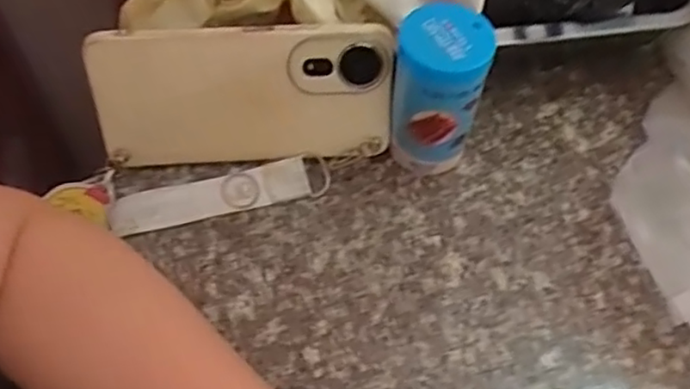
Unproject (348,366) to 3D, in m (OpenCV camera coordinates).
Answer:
(0.002, 0.088, 0.331)

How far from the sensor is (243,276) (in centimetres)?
35.8

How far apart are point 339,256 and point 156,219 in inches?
4.16

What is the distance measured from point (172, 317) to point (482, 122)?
23.9 cm

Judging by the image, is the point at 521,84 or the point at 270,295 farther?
the point at 521,84

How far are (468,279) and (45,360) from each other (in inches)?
8.43

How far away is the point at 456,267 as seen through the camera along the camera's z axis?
36.5cm

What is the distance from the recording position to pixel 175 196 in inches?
15.01

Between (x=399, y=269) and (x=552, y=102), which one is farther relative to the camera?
(x=552, y=102)

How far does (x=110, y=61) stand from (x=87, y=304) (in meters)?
0.144

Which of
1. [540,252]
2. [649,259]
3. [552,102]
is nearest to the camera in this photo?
[649,259]

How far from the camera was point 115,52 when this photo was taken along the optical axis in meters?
0.357

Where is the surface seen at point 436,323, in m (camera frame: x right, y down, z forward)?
(0.049, 0.069, 0.346)

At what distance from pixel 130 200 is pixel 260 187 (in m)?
0.073

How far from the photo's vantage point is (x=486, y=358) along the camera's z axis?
1.100 ft

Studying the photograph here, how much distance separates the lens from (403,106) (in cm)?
36.9

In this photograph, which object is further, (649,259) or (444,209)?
(444,209)

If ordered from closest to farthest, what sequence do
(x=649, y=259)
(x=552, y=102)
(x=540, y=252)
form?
(x=649, y=259)
(x=540, y=252)
(x=552, y=102)

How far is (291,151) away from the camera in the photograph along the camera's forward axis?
0.396 metres

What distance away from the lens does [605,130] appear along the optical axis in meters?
0.424

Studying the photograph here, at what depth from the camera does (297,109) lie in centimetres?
38.2

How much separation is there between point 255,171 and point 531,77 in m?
0.198

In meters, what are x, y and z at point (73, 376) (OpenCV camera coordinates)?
(-0.111, 0.074, 0.266)
